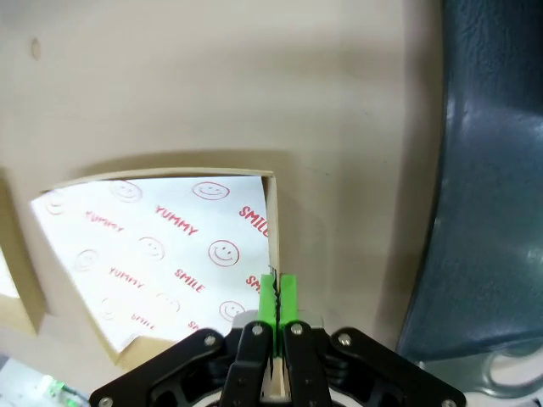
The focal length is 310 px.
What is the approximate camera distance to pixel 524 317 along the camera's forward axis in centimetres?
16.9

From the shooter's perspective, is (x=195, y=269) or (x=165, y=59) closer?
(x=165, y=59)

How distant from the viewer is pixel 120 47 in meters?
0.133

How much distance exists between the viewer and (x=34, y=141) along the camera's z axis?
159 mm

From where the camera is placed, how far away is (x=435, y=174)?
0.472 feet

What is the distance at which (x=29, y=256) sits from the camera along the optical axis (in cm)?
20.0

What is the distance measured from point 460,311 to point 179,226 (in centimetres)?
18.2

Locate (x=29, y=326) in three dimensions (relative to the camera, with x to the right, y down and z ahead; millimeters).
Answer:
(-209, 99, 193)

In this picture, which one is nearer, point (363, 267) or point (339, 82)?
point (339, 82)

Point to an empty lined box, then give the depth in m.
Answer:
[160, 246], 0.161 m

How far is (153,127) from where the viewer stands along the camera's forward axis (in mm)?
150

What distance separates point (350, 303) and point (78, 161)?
0.190 meters

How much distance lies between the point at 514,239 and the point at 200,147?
0.191 metres

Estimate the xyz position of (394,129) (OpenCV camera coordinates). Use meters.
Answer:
(0.059, -0.040, 0.138)

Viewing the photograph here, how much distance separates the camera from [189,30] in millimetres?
128

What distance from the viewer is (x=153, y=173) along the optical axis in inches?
5.52

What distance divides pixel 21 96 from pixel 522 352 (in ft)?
1.431

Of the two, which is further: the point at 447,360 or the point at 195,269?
the point at 447,360
